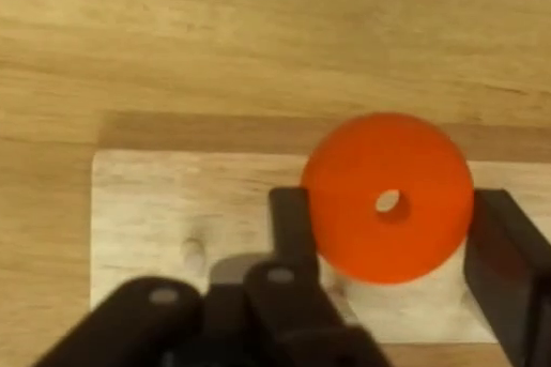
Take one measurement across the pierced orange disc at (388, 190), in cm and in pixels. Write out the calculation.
Actual size ≈ 3.6 cm
Edge pixels: (370, 114), (410, 280)
Size in pixels = sqrt((410 - 370)^2 + (280 - 114)^2) = 171 px
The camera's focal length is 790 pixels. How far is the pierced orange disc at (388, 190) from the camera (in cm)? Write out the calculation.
Distance from the camera = focal length * actual size / size in pixels = 790 * 3.6 / 171 = 16.6 cm
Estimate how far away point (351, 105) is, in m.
0.223
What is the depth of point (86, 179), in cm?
21.7
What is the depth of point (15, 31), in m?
0.208
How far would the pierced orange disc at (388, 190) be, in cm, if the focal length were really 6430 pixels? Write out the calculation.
Distance from the camera = focal length * actual size / size in pixels = 6430 * 3.6 / 171 = 135.4 cm
